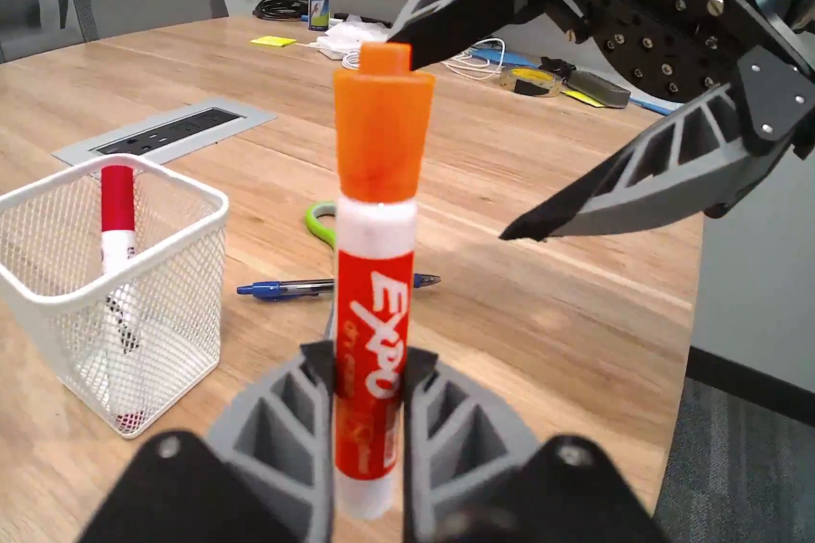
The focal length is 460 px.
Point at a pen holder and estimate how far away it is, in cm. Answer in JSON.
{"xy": [127, 339], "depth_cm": 18.9}
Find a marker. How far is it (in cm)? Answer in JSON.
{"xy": [382, 101], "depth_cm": 8.0}
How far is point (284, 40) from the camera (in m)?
1.006
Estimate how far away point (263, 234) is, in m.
0.386
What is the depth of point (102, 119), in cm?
56.6
